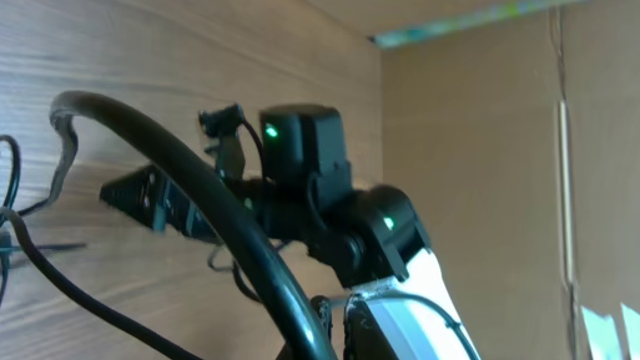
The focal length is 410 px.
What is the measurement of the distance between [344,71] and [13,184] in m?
0.701

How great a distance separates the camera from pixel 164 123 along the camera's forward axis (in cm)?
60.2

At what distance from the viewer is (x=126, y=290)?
21.69 inches

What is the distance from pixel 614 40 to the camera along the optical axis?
76.5cm

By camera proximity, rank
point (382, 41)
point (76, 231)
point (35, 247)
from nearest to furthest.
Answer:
point (35, 247), point (76, 231), point (382, 41)

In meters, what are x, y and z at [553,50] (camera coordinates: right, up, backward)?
(0.504, 0.280, -0.837)

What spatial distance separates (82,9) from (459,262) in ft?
2.869

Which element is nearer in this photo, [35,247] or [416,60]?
[35,247]

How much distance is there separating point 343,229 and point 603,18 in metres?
0.814

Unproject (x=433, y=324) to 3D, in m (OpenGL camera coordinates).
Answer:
(0.090, -0.114, -0.316)

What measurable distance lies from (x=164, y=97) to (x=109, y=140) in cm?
10.3

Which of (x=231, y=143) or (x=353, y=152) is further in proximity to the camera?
(x=353, y=152)

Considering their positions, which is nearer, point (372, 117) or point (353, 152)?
point (353, 152)

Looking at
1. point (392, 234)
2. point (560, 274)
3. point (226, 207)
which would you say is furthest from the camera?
point (560, 274)

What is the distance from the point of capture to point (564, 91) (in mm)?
823

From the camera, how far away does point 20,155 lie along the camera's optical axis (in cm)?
46.6

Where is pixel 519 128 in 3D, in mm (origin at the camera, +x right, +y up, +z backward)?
(448, 115, -879)

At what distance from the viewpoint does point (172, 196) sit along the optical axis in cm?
36.3

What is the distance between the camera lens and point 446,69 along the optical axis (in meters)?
0.995

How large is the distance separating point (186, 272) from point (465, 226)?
0.642m

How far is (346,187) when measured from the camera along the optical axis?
358mm

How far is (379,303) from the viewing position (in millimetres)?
318

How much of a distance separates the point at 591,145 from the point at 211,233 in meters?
0.778
